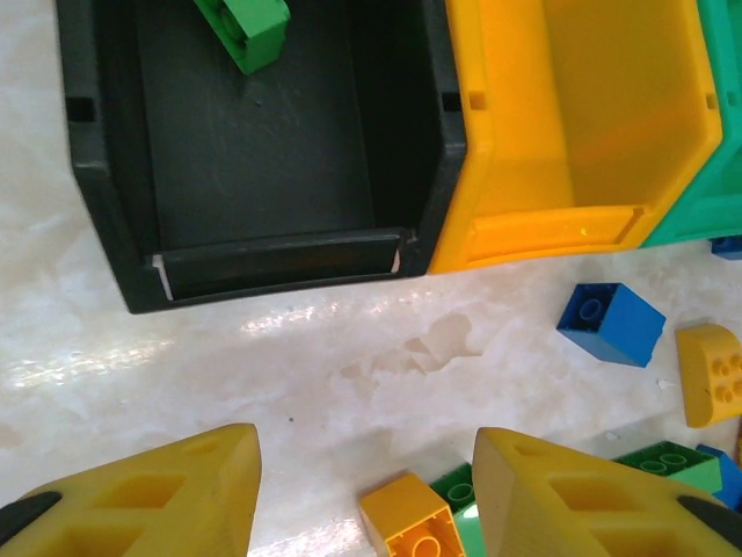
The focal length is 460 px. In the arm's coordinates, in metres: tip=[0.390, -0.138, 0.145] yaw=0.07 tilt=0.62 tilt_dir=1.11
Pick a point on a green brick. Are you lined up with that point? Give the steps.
Green brick: at (246, 29)
Going straight down, the gripper lands at: (273, 372)
Gap right in the image ≈ -0.019 m
Gap up in the image ≈ 0.141 m
Image right, in the arm's axes = (cos(yaw), sin(yaw)) = (cos(0.07), sin(0.07)) = (0.998, 0.070)
Image up, in the arm's axes = (-sin(yaw), cos(yaw)) = (-0.070, 0.998)
Move = gap right · image right + gap up · image up = -0.019 · (0.998, 0.070) + 0.141 · (-0.070, 0.998) = (-0.029, 0.139) m
Goal = tip + move = (0.390, -0.138) + (-0.029, 0.139) = (0.361, 0.001) m
Distance to move = √((-0.029)² + 0.139²) = 0.142 m
Lined up (within 0.02 m)? 0.142 ≥ 0.02, so no
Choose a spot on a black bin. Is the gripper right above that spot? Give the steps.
Black bin: at (104, 174)
Going straight down, the gripper lands at: (273, 372)
Gap right in the image ≈ -0.060 m
Gap up in the image ≈ 0.066 m
Image right, in the arm's axes = (cos(yaw), sin(yaw)) = (cos(0.07), sin(0.07)) = (0.998, 0.070)
Image up, in the arm's axes = (-sin(yaw), cos(yaw)) = (-0.070, 0.998)
Move = gap right · image right + gap up · image up = -0.060 · (0.998, 0.070) + 0.066 · (-0.070, 0.998) = (-0.065, 0.062) m
Goal = tip + move = (0.390, -0.138) + (-0.065, 0.062) = (0.325, -0.076) m
Distance to move = √((-0.065)² + 0.062²) = 0.090 m
Lined up (within 0.02 m)? 0.090 ≥ 0.02, so no
